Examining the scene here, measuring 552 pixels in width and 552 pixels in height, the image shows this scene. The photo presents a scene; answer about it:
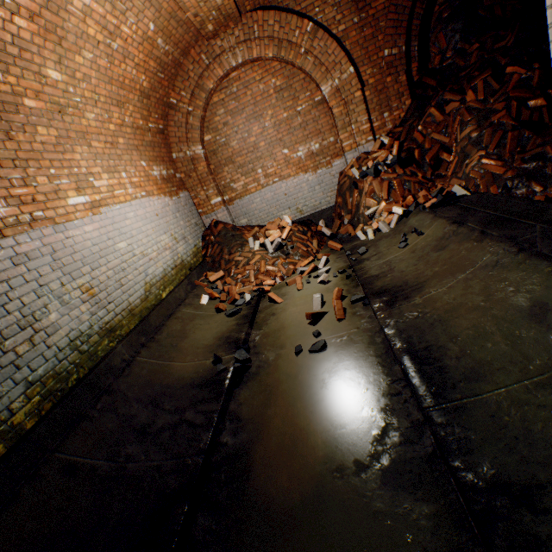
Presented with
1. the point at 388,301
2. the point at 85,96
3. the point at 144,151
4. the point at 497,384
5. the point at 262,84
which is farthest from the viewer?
the point at 262,84

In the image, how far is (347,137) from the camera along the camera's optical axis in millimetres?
6297

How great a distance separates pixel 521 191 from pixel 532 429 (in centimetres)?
352

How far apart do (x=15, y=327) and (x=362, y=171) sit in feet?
18.6

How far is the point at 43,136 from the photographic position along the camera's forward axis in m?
3.31

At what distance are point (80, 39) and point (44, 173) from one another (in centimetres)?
189

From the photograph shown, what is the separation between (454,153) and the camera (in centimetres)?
486

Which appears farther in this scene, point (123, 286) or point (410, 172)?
point (410, 172)

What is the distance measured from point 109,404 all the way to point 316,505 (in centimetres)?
227

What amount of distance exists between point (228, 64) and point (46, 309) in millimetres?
5960

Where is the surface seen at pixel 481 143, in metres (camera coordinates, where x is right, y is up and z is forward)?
(3.18, 2.05, 4.27)

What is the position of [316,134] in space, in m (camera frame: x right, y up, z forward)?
(0.96, 3.37, 6.59)

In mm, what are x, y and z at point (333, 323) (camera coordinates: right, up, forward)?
(699, -572, 3361)

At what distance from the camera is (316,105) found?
636 centimetres

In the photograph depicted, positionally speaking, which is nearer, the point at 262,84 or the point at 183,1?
the point at 183,1

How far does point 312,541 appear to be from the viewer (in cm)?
152

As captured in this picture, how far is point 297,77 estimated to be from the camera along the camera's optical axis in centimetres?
619

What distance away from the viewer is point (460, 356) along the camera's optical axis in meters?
2.04

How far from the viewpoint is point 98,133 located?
4219mm

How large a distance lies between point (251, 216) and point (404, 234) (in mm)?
4284

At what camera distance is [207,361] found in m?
3.38

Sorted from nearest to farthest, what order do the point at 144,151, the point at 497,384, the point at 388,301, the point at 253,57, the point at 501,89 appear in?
1. the point at 497,384
2. the point at 388,301
3. the point at 501,89
4. the point at 144,151
5. the point at 253,57

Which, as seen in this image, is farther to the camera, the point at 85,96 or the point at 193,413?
the point at 85,96
